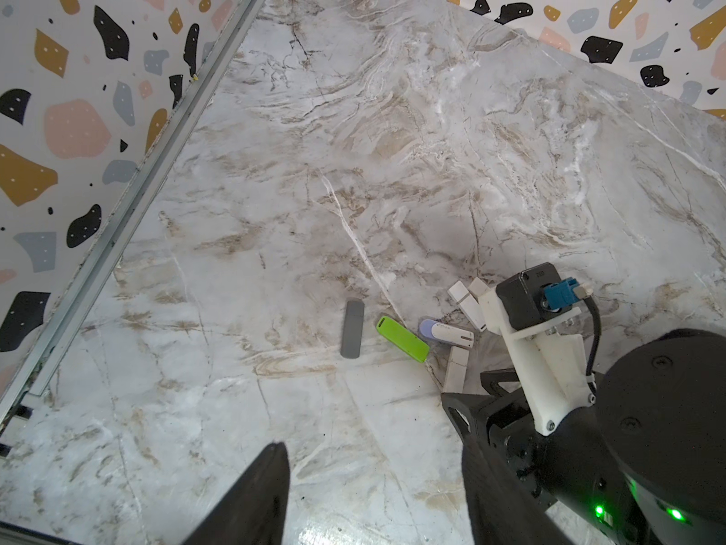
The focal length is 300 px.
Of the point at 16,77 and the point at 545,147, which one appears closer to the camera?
the point at 16,77

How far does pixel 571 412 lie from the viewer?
0.593 feet

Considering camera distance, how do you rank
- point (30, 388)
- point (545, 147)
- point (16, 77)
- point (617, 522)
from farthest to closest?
point (545, 147)
point (30, 388)
point (16, 77)
point (617, 522)

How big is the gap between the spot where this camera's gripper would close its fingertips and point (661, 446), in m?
0.090

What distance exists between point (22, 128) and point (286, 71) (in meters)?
0.251

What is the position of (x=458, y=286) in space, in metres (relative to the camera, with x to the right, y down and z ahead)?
(0.104, 0.015, 0.326)

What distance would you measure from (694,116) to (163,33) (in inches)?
29.30

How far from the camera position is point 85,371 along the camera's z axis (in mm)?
274

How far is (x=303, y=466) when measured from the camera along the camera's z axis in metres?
0.270

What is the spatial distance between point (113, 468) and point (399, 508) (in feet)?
0.798

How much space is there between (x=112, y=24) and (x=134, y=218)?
17.0cm

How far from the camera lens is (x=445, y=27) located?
44.4cm

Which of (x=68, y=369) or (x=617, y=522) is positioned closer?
(x=617, y=522)

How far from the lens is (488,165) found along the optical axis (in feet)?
1.262

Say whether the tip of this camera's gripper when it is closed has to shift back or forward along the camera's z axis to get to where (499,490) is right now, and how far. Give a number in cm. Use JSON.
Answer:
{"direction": "back", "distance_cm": 2.6}

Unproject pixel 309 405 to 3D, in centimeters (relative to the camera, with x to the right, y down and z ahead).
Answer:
(-4.9, 11.6, 28.4)

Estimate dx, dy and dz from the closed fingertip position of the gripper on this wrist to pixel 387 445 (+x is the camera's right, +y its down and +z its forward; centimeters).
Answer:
(1.9, 9.8, 18.7)

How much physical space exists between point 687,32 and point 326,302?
615mm

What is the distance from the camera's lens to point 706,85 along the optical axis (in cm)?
46.3

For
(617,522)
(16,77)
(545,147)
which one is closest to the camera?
(617,522)

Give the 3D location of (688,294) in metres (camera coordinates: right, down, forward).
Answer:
(0.413, 0.026, 0.367)

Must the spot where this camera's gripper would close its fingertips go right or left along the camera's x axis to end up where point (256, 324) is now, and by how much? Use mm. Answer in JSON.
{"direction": "left", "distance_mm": 107}

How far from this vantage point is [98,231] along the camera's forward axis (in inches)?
13.89

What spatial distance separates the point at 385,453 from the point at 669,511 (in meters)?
0.228

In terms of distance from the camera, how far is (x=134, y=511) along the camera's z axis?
249 millimetres

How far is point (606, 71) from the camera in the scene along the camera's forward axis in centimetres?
46.2

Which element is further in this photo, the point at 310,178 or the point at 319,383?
the point at 310,178
